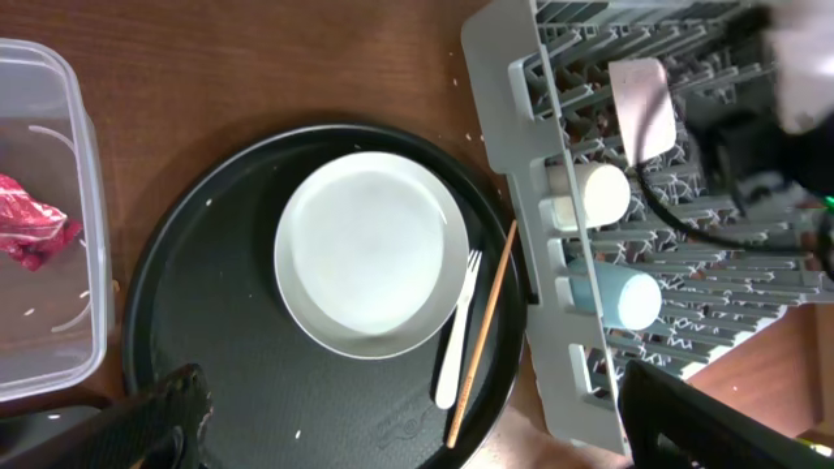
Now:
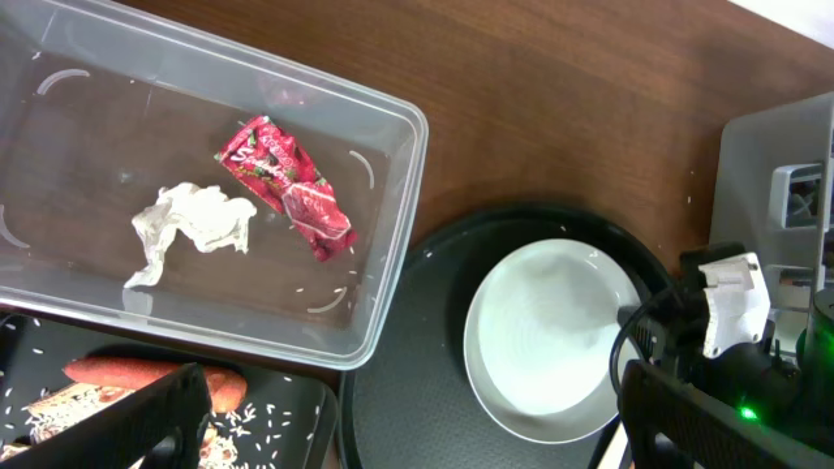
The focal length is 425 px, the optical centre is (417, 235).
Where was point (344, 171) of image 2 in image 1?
[35, 152]
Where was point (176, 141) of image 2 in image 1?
out of view
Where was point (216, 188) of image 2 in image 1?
out of view
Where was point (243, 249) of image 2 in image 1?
out of view
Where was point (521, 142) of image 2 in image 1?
[256, 65]
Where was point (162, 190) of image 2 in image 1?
out of view
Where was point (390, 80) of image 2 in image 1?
[52, 25]
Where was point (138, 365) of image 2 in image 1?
out of view
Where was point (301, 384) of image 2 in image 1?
[78, 413]
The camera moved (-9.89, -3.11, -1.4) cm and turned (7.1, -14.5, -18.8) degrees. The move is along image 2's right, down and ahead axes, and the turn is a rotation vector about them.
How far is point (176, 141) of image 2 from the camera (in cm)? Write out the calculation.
Match in image 1: out of view, so can't triangulate
Depth ≈ 34.8 cm
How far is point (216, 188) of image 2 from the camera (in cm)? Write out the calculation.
Match in image 1: out of view, so can't triangulate
Depth ≈ 33.7 cm
